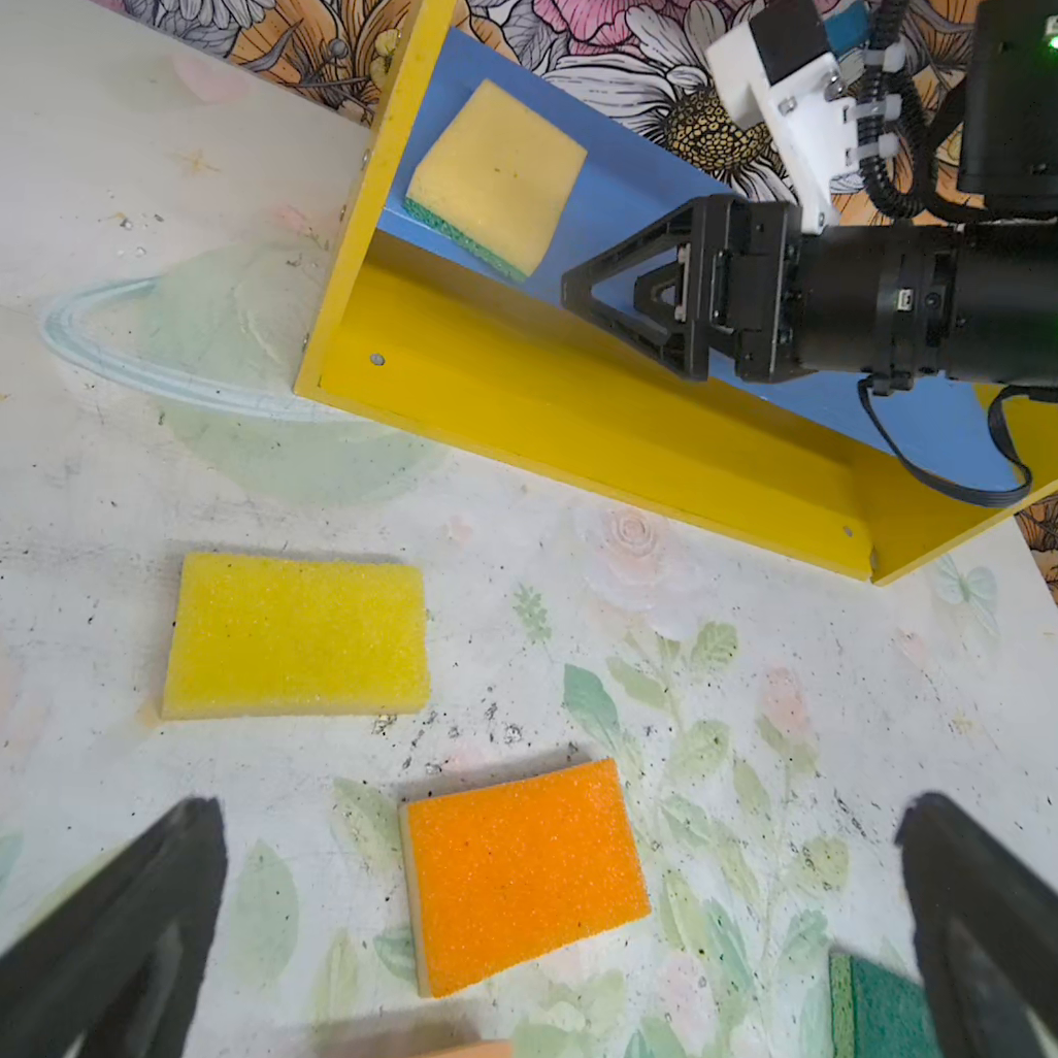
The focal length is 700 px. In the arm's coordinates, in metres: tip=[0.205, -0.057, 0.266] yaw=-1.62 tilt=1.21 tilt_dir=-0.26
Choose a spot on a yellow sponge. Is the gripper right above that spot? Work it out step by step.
Yellow sponge: at (293, 636)
Going straight down, the gripper lands at: (242, 987)
Error right in the picture ~ -0.014 m (measured parallel to the ground, though from here the point appears right of the landing spot)
Error up in the picture ~ 0.123 m
Picture right, in the arm's axes = (cos(yaw), sin(yaw)) = (cos(-1.62), sin(-1.62)) = (-0.049, -0.999)
Picture up, in the arm's axes = (-sin(yaw), cos(yaw)) = (0.999, -0.049)
Move = error right * picture right + error up * picture up = -0.014 * (-0.049, -0.999) + 0.123 * (0.999, -0.049) = (0.124, 0.008) m
New position = tip + move = (0.205, -0.057) + (0.124, 0.008) = (0.329, -0.049) m
Distance to move = sqrt(0.124**2 + 0.008**2) = 0.124 m
Lined up (within 0.02 m)? 0.124 >= 0.02, so no
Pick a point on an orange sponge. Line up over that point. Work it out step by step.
Orange sponge: at (526, 877)
Going straight down, the gripper lands at: (242, 987)
Error right in the picture ~ 0.111 m
Error up in the picture ~ 0.040 m
Picture right, in the arm's axes = (cos(yaw), sin(yaw)) = (cos(-1.62), sin(-1.62)) = (-0.049, -0.999)
Picture up, in the arm's axes = (-sin(yaw), cos(yaw)) = (0.999, -0.049)
Move = error right * picture right + error up * picture up = 0.111 * (-0.049, -0.999) + 0.040 * (0.999, -0.049) = (0.035, -0.113) m
New position = tip + move = (0.205, -0.057) + (0.035, -0.113) = (0.240, -0.170) m
Distance to move = sqrt(0.035**2 + (-0.113)**2) = 0.118 m
Lined up before moving (within 0.02 m)? 0.118 >= 0.02, so no
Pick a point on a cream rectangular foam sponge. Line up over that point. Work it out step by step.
Cream rectangular foam sponge: at (499, 168)
Going straight down, the gripper lands at: (242, 987)
Error right in the picture ~ 0.016 m
Error up in the picture ~ 0.309 m
Picture right, in the arm's axes = (cos(yaw), sin(yaw)) = (cos(-1.62), sin(-1.62)) = (-0.049, -0.999)
Picture up, in the arm's axes = (-sin(yaw), cos(yaw)) = (0.999, -0.049)
Move = error right * picture right + error up * picture up = 0.016 * (-0.049, -0.999) + 0.309 * (0.999, -0.049) = (0.308, -0.031) m
New position = tip + move = (0.205, -0.057) + (0.308, -0.031) = (0.513, -0.088) m
Distance to move = sqrt(0.308**2 + (-0.031)**2) = 0.310 m
Lined up before moving (within 0.02 m)? 0.310 >= 0.02, so no
